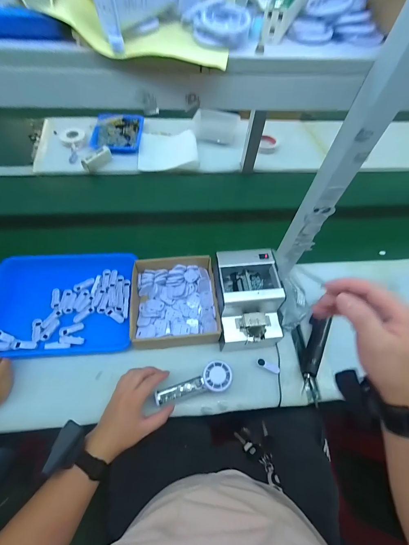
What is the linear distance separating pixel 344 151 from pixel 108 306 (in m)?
0.55

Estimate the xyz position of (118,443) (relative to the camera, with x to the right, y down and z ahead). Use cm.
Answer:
(-14.3, 28.6, 40.9)

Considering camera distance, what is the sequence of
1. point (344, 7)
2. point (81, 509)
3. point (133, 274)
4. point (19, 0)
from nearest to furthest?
point (19, 0) → point (344, 7) → point (81, 509) → point (133, 274)

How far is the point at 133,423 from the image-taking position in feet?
1.40

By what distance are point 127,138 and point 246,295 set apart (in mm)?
823

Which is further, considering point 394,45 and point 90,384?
point 90,384

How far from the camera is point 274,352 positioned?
55.1 centimetres

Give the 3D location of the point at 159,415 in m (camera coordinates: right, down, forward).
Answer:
(-0.082, 0.262, 0.447)

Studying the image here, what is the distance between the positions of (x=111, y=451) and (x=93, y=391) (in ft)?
0.47

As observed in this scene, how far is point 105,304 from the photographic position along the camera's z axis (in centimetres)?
58.7

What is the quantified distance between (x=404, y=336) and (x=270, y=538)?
0.858 ft

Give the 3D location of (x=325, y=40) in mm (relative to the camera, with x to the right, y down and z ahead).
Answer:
(154, -296, 312)

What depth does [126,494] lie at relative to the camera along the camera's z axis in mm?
448

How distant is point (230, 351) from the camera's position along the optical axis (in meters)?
0.55

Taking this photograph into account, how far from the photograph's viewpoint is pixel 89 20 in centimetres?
26.5

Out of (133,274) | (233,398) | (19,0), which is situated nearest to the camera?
(19,0)

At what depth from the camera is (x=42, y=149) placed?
0.93 metres

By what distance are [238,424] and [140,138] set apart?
102.7 centimetres

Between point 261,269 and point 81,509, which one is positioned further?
point 261,269

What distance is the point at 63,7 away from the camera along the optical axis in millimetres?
268

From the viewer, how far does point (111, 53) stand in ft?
0.87

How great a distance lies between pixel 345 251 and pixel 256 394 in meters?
0.67

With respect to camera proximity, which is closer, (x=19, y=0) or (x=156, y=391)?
(x=19, y=0)
